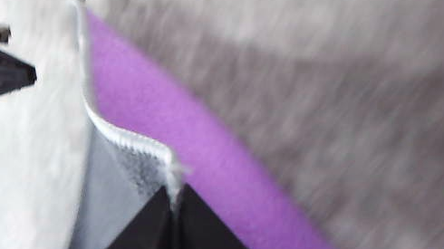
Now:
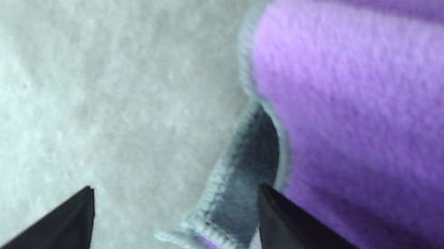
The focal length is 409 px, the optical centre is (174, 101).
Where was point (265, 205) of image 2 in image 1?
on the gripper
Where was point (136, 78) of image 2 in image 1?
[50, 218]
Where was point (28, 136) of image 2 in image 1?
out of view
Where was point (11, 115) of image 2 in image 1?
out of view
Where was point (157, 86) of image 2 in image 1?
[57, 221]
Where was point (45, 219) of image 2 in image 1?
on the gripper
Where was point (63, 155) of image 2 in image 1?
out of view
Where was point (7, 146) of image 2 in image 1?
out of view
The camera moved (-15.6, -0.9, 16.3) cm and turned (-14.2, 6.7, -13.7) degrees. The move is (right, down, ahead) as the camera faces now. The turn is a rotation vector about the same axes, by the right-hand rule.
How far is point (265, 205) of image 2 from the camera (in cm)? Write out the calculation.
Match in image 1: it moves with the camera, so can't triangulate
Depth by eye ≈ 11.1 cm
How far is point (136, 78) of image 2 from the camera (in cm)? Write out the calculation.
Match in image 1: (50, 218)
Lens distortion: small
With the camera's turn undone = (50, 218) rotated by (14.2, -6.7, 13.7) degrees = (-12, 79)
Parallax in x = -12 - 136 = -148 px
Pixels from centre = -12 - 174 = -186 px
Depth = (focal length × move right - pixels from centre × move ahead) / parallax = (409 × (-15.6) - (-186) × 16.3) / (-148) = (-6380.4 - (-3031.8)) / (-148) = -3348.6 / (-148) = 22.6 cm
